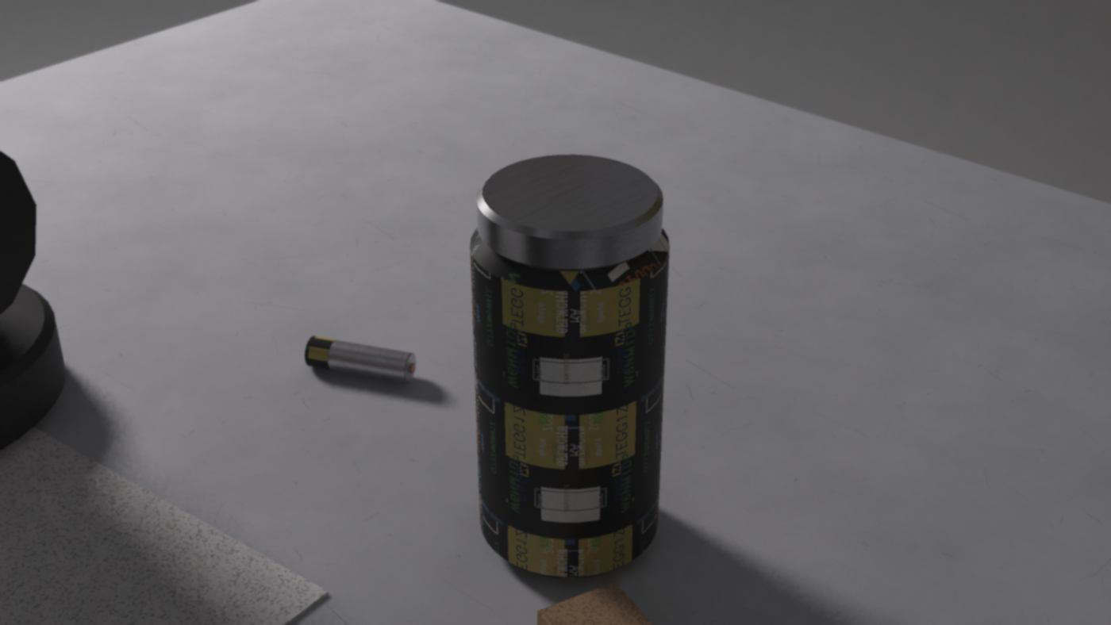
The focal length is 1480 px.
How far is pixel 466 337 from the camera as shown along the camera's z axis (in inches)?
28.00

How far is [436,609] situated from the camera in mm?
546

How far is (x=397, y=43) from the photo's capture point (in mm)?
1058

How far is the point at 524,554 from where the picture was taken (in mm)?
552

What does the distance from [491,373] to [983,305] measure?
0.318m

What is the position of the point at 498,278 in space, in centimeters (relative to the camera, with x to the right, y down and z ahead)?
(-1.9, -1.1, 49.8)

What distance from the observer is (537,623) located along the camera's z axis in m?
0.519

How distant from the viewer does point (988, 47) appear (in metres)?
3.227

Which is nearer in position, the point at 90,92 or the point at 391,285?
the point at 391,285

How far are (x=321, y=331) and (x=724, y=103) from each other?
0.360 metres

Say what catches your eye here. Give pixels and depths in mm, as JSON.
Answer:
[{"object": "jar", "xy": [569, 362], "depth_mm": 504}]

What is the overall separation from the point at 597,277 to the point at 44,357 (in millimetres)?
280

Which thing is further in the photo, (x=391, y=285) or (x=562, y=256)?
(x=391, y=285)

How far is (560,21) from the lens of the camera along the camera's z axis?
3384 mm

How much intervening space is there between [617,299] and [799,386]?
8.00 inches

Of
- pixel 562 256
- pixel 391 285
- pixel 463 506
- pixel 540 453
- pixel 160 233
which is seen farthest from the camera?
pixel 160 233

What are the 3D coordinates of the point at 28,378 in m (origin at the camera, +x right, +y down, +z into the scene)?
(-0.224, 0.028, 0.630)

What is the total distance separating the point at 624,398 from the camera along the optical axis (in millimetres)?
518
